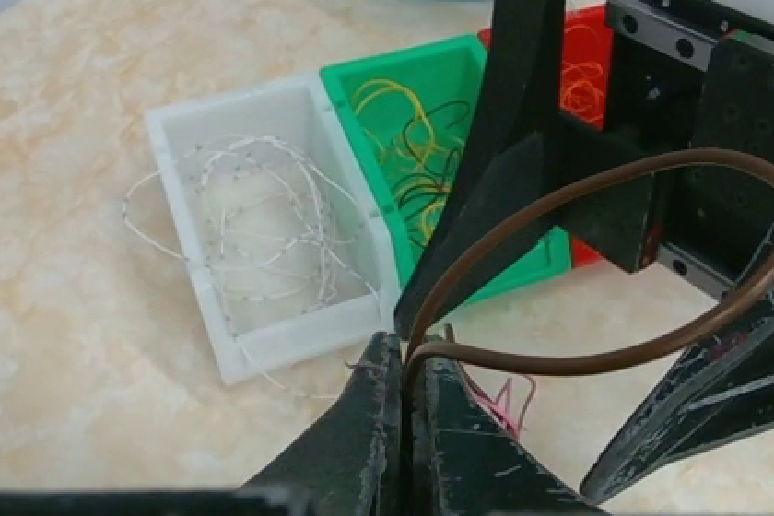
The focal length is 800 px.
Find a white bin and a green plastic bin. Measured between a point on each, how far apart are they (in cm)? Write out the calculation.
White bin: at (279, 323), depth: about 48.6 cm
Green plastic bin: at (426, 78), depth: about 57.5 cm
Offset across the image: about 19.2 cm
Depth offset = 57.5 - 48.6 = 8.9 cm
Straight-line distance = sqrt(offset across the image^2 + depth offset^2) = sqrt(19.2^2 + 8.9^2) = 21.2 cm
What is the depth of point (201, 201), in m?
0.55
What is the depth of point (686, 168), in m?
0.25
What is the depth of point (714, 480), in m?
0.51
